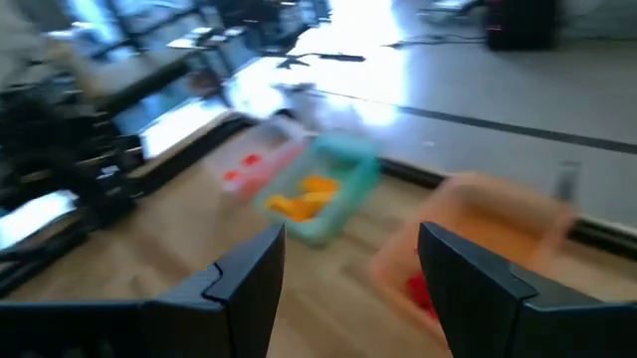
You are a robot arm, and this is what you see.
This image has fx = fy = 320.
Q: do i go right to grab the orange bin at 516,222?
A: Yes.
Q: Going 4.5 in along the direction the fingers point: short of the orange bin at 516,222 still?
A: Yes.
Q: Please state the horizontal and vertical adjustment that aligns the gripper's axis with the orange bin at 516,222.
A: 8.5 in right and 5.0 in down.
